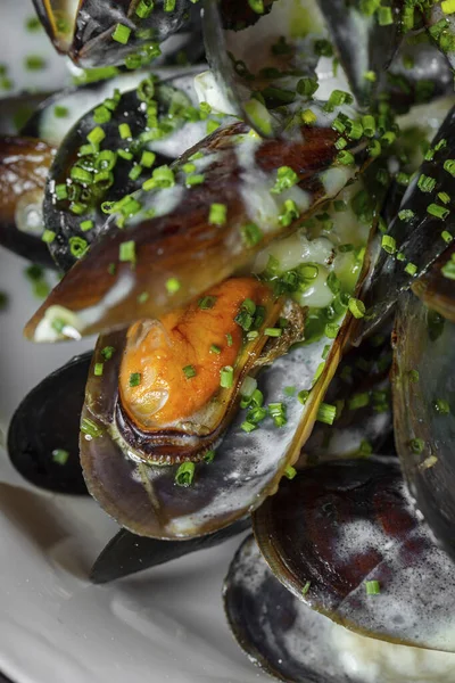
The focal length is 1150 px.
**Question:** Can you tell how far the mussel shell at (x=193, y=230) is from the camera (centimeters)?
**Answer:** Depth: 15.9 centimeters.

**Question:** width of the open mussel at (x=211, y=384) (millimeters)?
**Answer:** Just about 33 millimeters.

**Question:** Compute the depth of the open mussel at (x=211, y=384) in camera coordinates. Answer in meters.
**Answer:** Close to 0.182 meters.

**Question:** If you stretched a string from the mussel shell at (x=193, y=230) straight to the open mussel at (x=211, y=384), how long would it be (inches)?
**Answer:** That's roughly 1.2 inches.

